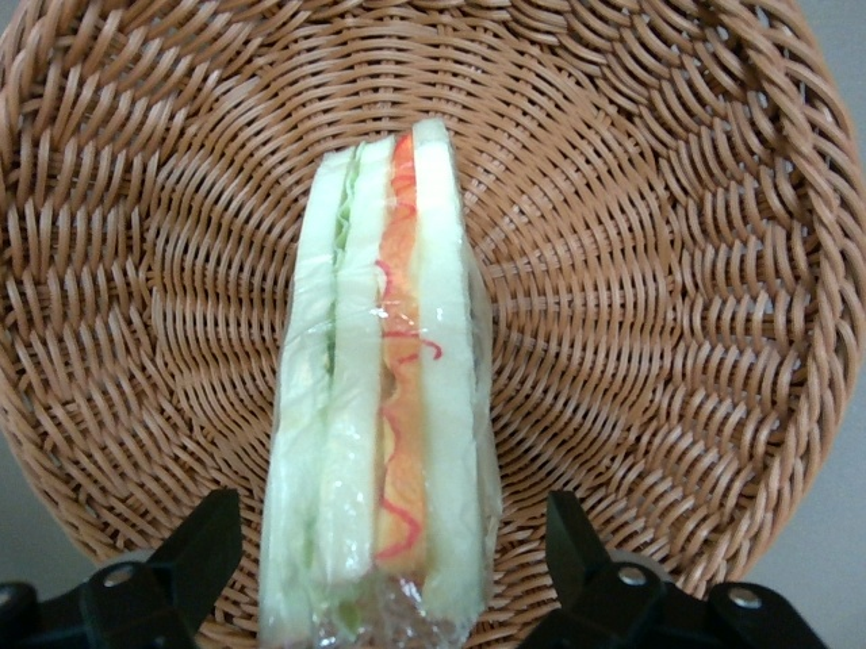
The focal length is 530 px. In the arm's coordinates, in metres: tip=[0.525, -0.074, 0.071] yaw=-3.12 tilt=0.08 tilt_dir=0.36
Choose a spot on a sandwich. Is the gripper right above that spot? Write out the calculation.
Sandwich: pixel (384, 392)
Going straight down, the gripper lands at: (397, 499)
Offset right in the image ≈ 0.002 m
Offset up in the image ≈ 0.044 m
Image right, in the arm's axes = (cos(yaw), sin(yaw)) = (cos(-3.12), sin(-3.12)) = (-1.000, -0.022)
Image up, in the arm's axes = (-sin(yaw), cos(yaw)) = (0.022, -1.000)
Move = offset right × image right + offset up × image up = 0.002 × (-1.000, -0.022) + 0.044 × (0.022, -1.000) = (-0.001, -0.044) m
New position = tip + move = (0.525, -0.074) + (-0.001, -0.044) = (0.524, -0.118) m
Distance to move = √((-0.001)² + (-0.044)²) = 0.044 m
Lined up (within 0.02 m)? 0.044 ≥ 0.02, so no
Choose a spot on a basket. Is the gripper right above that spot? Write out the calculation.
Basket: pixel (648, 269)
Going straight down, the gripper lands at: (397, 499)
Offset right in the image ≈ 0.089 m
Offset up in the image ≈ 0.066 m
Image right, in the arm's axes = (cos(yaw), sin(yaw)) = (cos(-3.12), sin(-3.12)) = (-1.000, -0.022)
Image up, in the arm's axes = (-sin(yaw), cos(yaw)) = (0.022, -1.000)
Move = offset right × image right + offset up × image up = 0.089 × (-1.000, -0.022) + 0.066 × (0.022, -1.000) = (-0.088, -0.068) m
New position = tip + move = (0.525, -0.074) + (-0.088, -0.068) = (0.437, -0.142) m
Distance to move = √((-0.088)² + (-0.068)²) = 0.111 m
Lined up (within 0.02 m)? 0.111 ≥ 0.02, so no
